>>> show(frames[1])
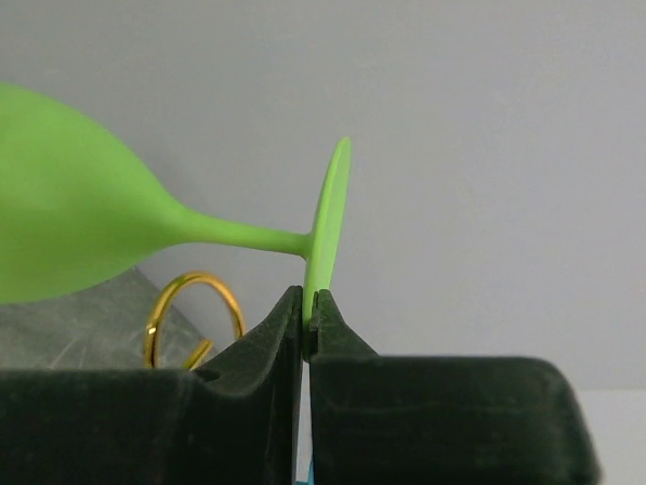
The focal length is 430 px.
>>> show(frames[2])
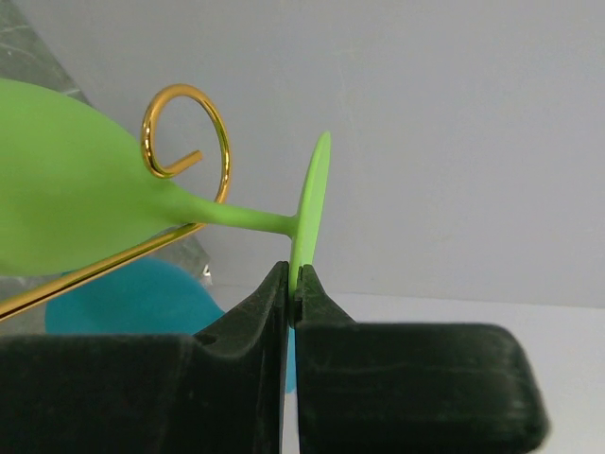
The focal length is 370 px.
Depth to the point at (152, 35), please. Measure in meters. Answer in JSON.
{"result_m": 0.345}

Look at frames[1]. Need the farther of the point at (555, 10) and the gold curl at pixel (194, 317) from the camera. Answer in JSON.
{"result": "gold curl at pixel (194, 317)"}

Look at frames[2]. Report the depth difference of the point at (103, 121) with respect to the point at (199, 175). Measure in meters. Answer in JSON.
{"result_m": -0.338}

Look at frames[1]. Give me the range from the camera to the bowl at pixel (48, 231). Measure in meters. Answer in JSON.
{"result_m": 0.128}

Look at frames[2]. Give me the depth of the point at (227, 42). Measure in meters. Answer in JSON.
{"result_m": 0.335}

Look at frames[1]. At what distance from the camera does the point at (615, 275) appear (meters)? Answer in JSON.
{"result_m": 0.377}

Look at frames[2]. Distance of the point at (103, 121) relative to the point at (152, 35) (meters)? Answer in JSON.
{"result_m": 0.251}

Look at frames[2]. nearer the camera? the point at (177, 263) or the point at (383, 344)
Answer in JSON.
{"result": "point at (383, 344)"}

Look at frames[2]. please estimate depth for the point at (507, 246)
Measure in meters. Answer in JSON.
{"result_m": 0.444}

